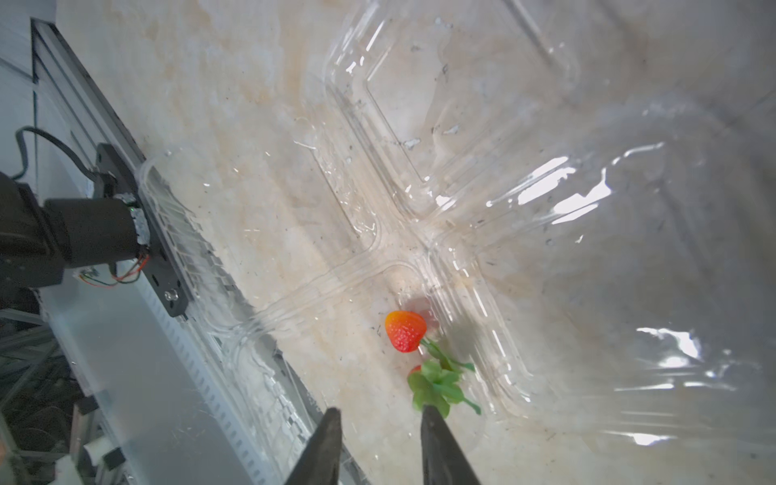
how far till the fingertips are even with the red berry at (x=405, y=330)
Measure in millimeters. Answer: Around 52mm.
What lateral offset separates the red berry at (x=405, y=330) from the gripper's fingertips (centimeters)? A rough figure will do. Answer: Right: 1cm.
